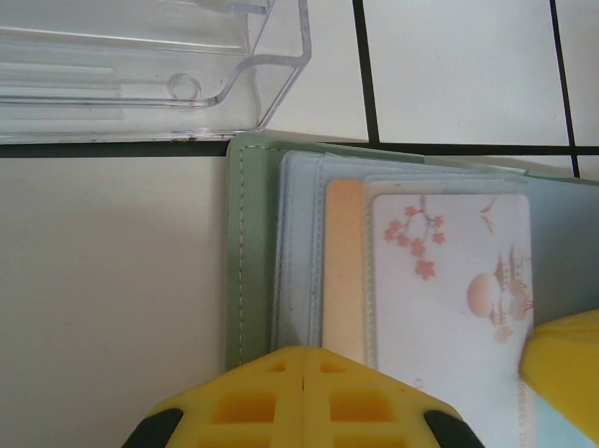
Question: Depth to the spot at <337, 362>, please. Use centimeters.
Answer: 8.3

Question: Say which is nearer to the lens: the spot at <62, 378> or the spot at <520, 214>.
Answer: spot at <62, 378>

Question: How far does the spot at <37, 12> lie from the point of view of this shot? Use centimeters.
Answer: 8.4

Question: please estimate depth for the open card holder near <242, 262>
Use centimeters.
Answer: 9.5

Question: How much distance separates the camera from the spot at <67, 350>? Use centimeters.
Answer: 8.2

